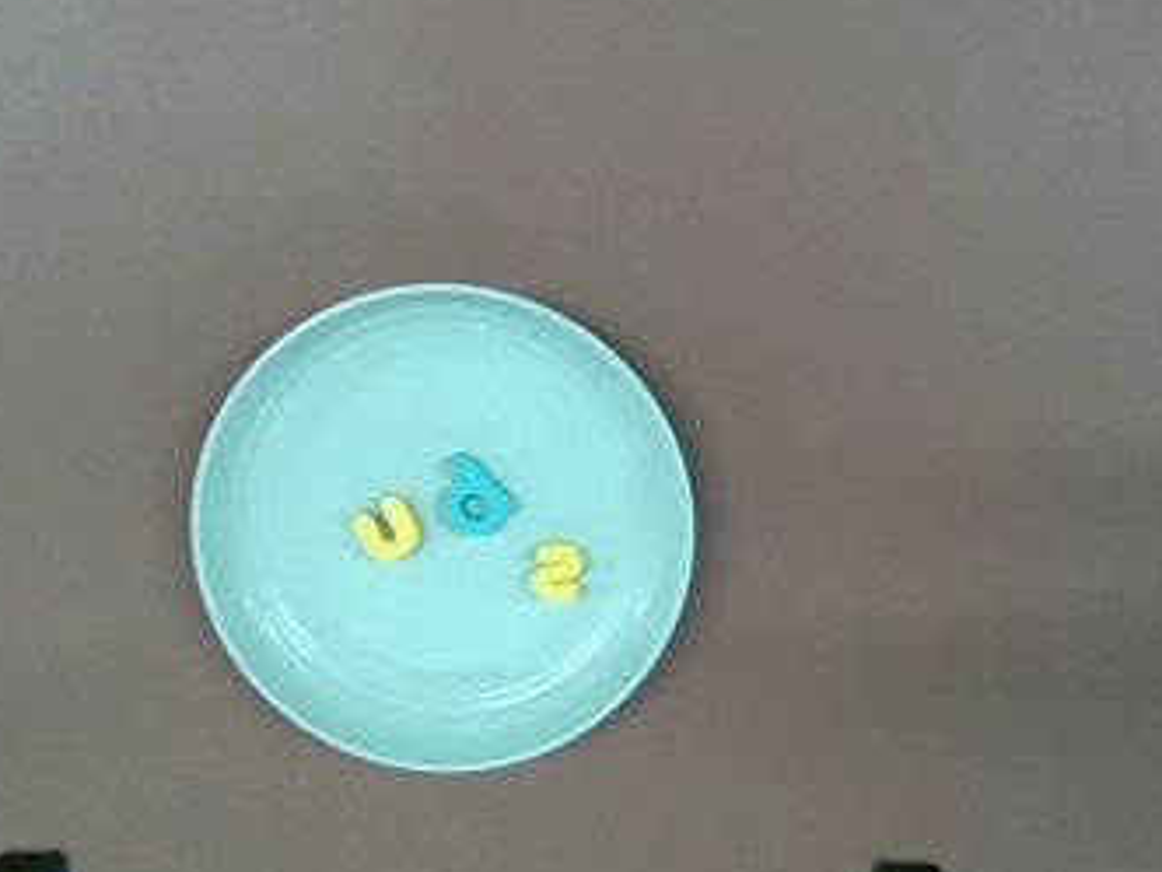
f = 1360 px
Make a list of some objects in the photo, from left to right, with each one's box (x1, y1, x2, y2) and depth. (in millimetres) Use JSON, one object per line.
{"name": "turquoise plate", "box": [189, 287, 693, 770], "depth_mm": 557}
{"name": "yellow letter", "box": [350, 494, 420, 560], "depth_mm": 551}
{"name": "blue letter", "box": [444, 452, 518, 536], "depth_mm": 548}
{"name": "yellow letter", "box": [528, 543, 584, 602], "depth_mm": 552}

